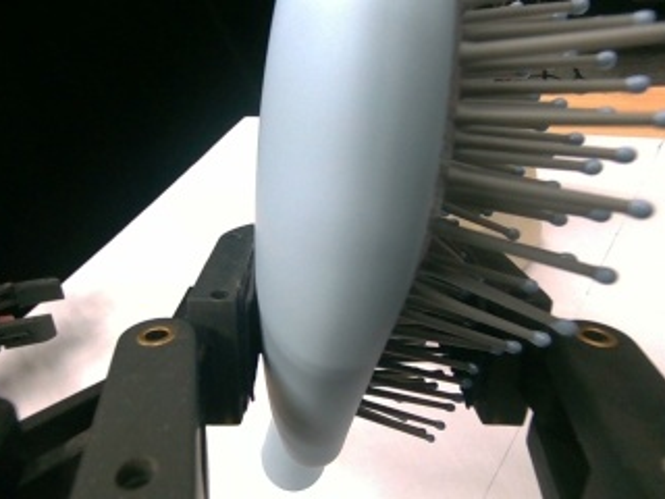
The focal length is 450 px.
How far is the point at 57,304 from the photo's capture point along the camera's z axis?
0.51 metres

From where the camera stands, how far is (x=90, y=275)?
52.6 centimetres

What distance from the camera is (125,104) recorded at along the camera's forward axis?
1.16 m

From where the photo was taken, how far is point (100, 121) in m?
1.11

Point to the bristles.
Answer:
(539, 177)

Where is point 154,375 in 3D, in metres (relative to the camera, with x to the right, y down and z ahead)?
(-0.026, 0.018, 0.064)

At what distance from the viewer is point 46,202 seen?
41.34 inches

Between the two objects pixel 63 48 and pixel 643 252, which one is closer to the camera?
pixel 643 252

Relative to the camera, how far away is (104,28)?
1075 millimetres

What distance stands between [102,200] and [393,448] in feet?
3.69

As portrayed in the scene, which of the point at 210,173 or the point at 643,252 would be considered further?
the point at 210,173

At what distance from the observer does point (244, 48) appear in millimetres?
1403

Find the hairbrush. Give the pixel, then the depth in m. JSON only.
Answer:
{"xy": [339, 208], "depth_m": 0.056}

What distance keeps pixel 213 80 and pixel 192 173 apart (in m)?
0.85

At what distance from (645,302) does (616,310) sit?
0.02 m

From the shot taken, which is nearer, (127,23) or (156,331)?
(156,331)

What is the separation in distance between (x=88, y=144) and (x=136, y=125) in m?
0.14

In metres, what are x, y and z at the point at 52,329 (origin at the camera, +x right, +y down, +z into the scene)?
(-0.241, 0.069, 0.378)

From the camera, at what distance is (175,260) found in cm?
47.6
